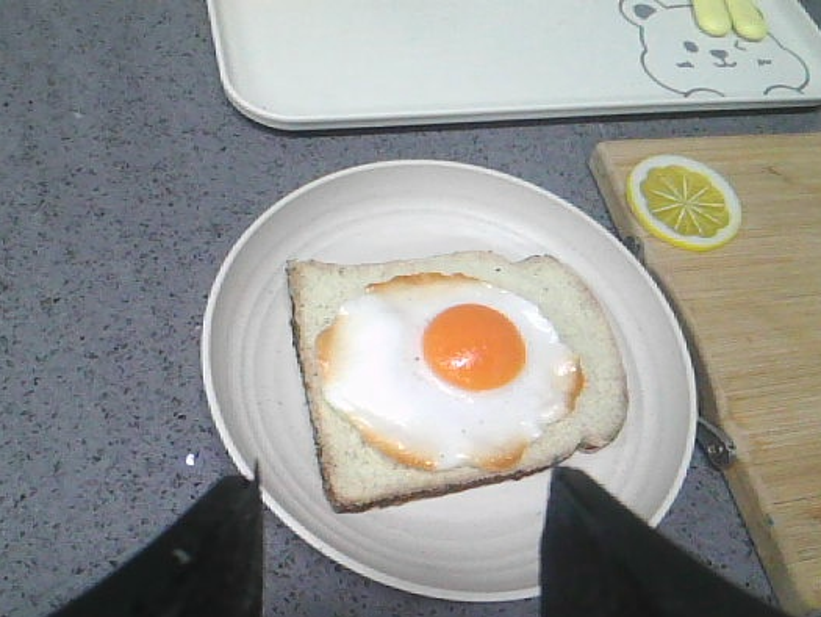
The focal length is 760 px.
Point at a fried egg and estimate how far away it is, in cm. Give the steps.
Position in the image: (446, 367)
Edge pixels: (367, 288), (524, 450)
Apparent span = sqrt((524 - 367)**2 + (450 - 288)**2) = 226 px
Actual span ~ 9.0 cm
Depth = focal length * actual span / apparent span = 760 * 9.0 / 226 = 30.3 cm
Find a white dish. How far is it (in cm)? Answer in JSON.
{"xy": [302, 63], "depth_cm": 41.0}
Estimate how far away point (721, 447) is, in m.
0.321
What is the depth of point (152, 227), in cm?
34.1
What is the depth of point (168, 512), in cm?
27.8
